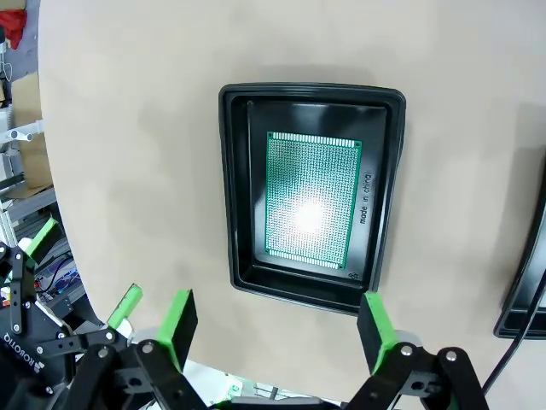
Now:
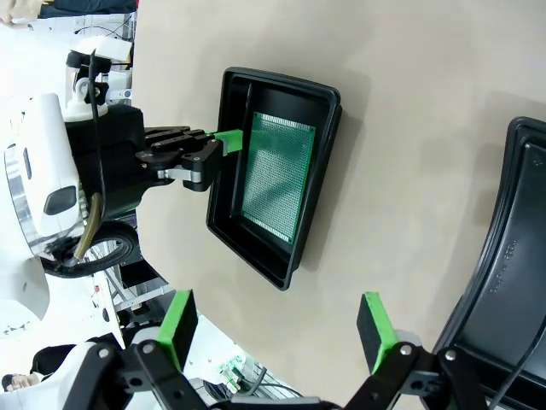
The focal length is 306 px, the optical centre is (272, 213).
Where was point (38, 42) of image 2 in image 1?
out of view
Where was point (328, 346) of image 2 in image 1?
hidden
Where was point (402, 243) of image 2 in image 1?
[453, 245]
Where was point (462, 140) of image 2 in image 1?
[502, 148]
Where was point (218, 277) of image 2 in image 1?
[225, 325]
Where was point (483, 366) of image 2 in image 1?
[527, 319]
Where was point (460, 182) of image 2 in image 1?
[501, 184]
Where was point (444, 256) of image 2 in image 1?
[490, 247]
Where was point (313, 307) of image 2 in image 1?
hidden
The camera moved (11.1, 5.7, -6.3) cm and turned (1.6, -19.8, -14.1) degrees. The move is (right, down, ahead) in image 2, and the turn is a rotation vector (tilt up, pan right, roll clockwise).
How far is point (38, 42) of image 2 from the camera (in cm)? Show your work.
In image 1: out of view, so can't triangulate
Depth ≈ 192.3 cm
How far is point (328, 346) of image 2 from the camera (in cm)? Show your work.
In image 1: hidden, so can't triangulate
Depth ≈ 30.9 cm
